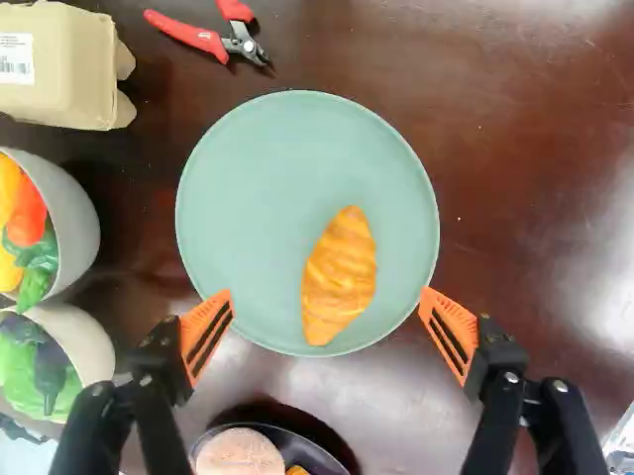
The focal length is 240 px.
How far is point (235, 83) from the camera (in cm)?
21.9
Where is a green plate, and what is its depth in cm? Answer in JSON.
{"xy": [248, 188], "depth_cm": 23.0}
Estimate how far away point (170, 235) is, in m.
0.27
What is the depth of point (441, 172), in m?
0.21
